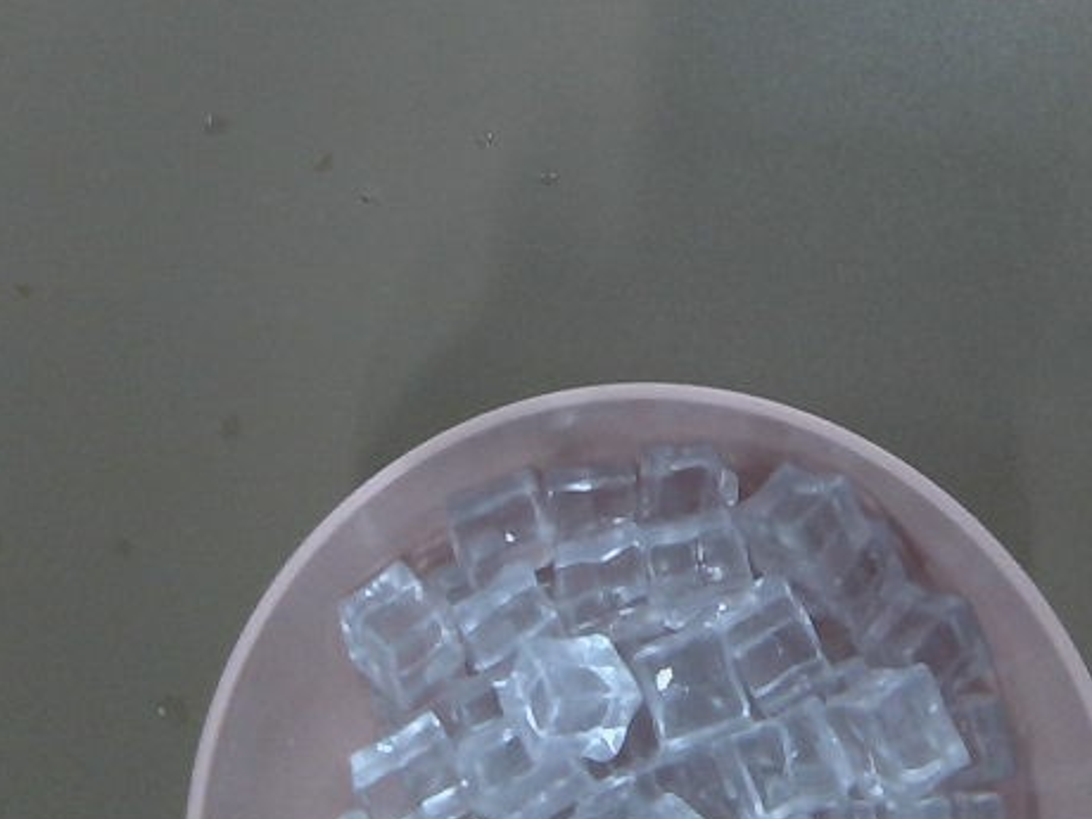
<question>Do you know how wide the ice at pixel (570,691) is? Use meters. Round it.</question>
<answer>0.03 m</answer>
